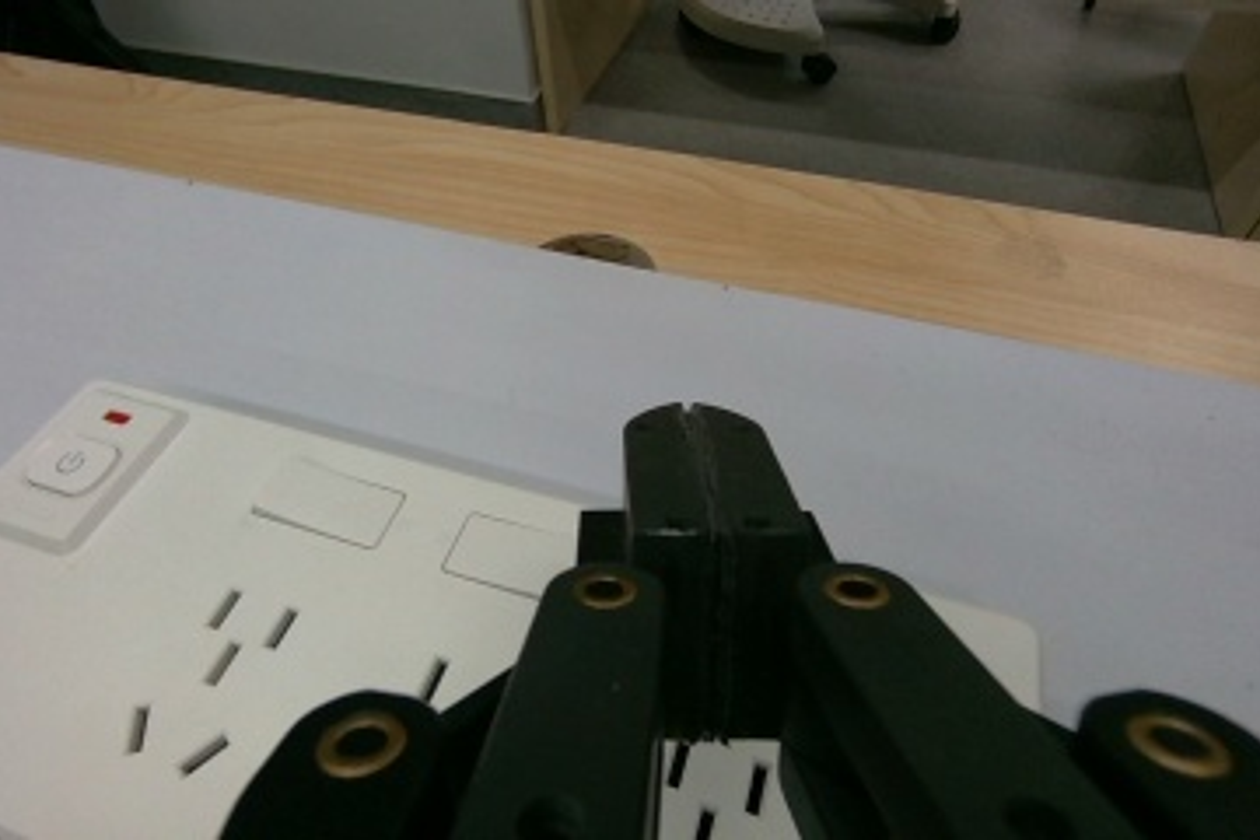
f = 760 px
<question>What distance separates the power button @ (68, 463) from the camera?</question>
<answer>163 millimetres</answer>
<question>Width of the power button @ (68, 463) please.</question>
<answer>13 millimetres</answer>
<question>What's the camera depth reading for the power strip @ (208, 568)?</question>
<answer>148 millimetres</answer>
